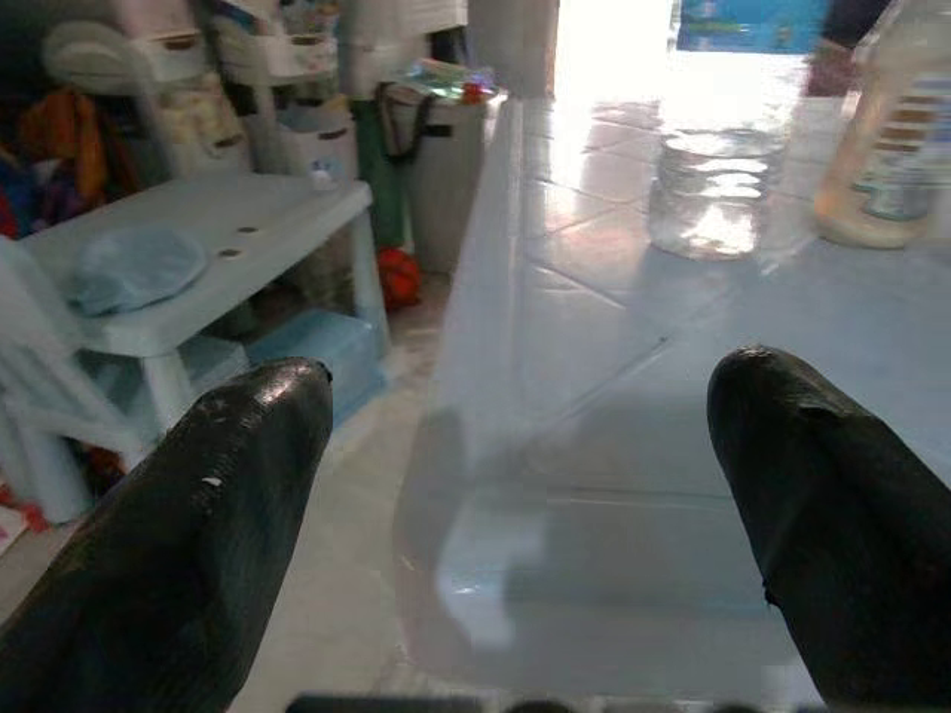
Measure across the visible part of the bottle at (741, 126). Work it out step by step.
Real span ≈ 5.9 cm
Opposite edges: (659, 114), (787, 133)
Span in the image = sqrt((787 - 659)^2 + (133 - 114)^2) = 129 px
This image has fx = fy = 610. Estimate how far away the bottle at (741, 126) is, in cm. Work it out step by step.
Distance from the camera = focal length * real span / span in the image = 610 * 5.9 / 129 = 27.9 cm
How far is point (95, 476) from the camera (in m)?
1.04
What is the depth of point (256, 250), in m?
0.98
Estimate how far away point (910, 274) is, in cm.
29.3
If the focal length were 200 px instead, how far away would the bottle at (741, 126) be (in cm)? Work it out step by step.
Distance from the camera = focal length * real span / span in the image = 200 * 5.9 / 129 = 9.1 cm
